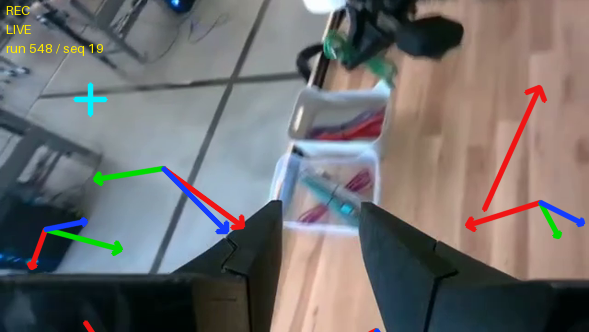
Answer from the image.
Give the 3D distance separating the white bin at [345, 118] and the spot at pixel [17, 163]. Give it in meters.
2.80 m

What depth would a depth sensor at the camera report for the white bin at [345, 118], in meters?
0.65 m

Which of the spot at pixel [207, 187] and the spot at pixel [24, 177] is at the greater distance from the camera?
the spot at pixel [24, 177]

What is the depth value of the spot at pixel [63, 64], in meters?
4.13 m

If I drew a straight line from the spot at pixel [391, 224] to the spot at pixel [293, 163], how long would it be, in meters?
0.52 m

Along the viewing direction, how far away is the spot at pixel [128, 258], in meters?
1.99 m

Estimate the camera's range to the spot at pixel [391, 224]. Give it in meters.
0.09 m

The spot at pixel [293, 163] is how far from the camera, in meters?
0.61 m

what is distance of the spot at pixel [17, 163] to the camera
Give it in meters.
2.29 m

